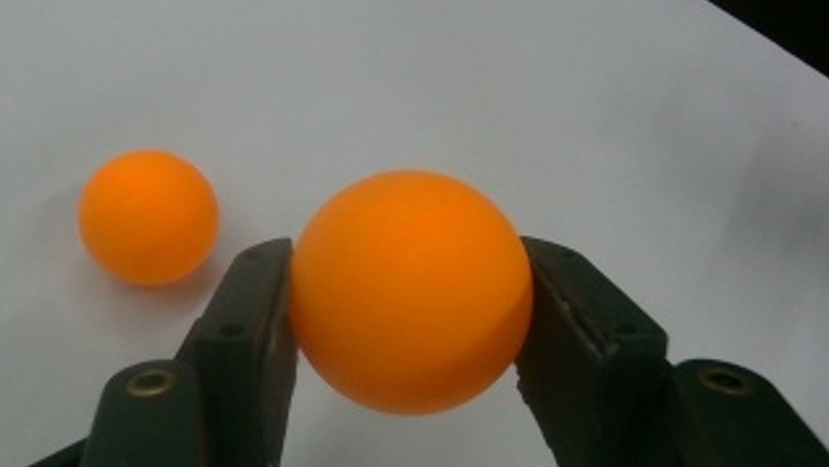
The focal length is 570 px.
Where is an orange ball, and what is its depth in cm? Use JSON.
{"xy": [413, 284], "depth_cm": 7.0}
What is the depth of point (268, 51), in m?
0.256
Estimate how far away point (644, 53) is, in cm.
34.7
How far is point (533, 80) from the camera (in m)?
0.301
